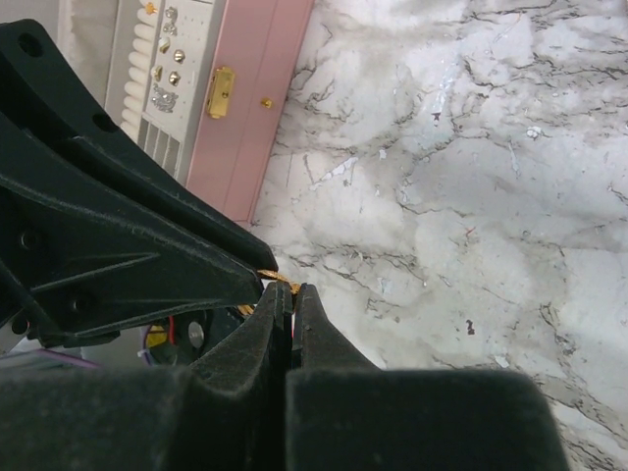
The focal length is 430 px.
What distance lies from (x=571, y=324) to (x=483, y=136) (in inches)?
4.61

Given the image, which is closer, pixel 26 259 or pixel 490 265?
pixel 26 259

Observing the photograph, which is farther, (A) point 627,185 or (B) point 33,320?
(A) point 627,185

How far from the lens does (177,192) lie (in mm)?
147

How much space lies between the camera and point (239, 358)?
0.081 meters

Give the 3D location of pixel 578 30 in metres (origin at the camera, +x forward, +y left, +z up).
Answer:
(0.221, -0.138, 0.107)

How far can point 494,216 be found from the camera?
25.5 cm

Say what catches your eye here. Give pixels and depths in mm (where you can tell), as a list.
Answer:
- open pink box (240, 108): 344 mm
- small gold ring (279, 280)

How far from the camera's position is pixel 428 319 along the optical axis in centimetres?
28.7

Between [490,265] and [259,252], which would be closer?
[259,252]

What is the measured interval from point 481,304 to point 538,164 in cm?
8.9

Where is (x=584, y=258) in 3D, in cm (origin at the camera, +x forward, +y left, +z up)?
(22.3, -14.2, -1.2)

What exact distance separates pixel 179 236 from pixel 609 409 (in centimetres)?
23.1

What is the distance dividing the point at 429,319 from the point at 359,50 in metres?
0.201

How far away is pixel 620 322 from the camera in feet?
0.701

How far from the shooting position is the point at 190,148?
13.10 inches

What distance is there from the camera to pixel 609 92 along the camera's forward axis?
21.3 centimetres

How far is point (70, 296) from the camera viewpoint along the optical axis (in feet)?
0.511
